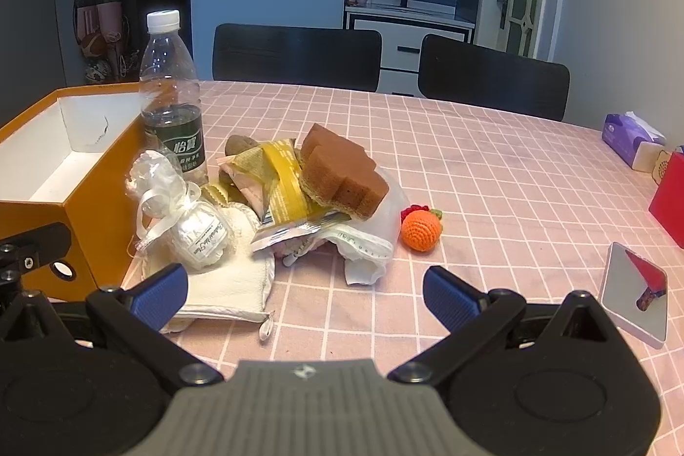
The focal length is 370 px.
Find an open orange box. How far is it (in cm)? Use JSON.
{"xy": [83, 213], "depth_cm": 25.0}
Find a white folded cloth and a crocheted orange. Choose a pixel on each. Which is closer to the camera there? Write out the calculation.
White folded cloth: pixel (225, 281), depth ~ 29.7 cm
Crocheted orange: pixel (420, 230), depth ~ 34.8 cm
Compare the depths: 29.7 < 34.8
Answer: white folded cloth
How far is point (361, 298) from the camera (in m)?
0.313
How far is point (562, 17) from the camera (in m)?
0.962
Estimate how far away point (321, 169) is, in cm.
30.0
